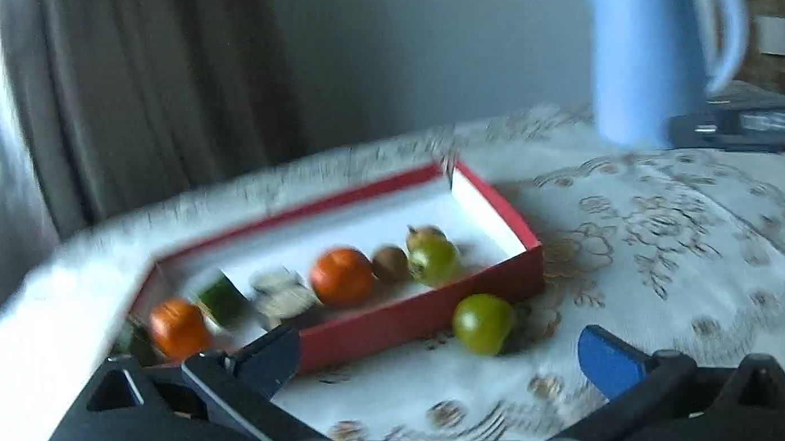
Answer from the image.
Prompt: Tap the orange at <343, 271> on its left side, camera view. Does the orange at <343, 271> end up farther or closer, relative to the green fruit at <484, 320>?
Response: closer

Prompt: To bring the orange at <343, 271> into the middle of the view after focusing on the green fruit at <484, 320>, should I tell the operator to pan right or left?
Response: left

